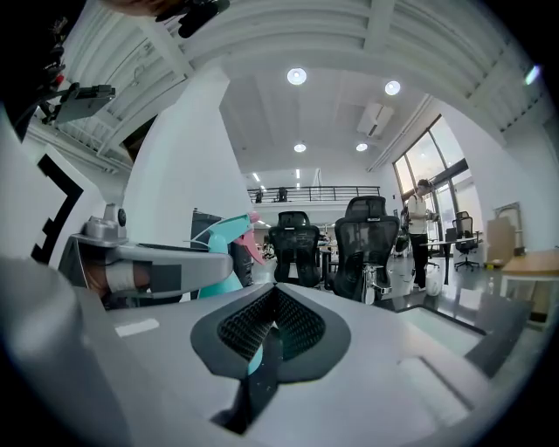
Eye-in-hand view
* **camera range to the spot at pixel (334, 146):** 5.4 meters
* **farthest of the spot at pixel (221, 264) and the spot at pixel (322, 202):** the spot at pixel (322, 202)
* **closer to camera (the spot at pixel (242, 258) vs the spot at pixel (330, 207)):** the spot at pixel (242, 258)
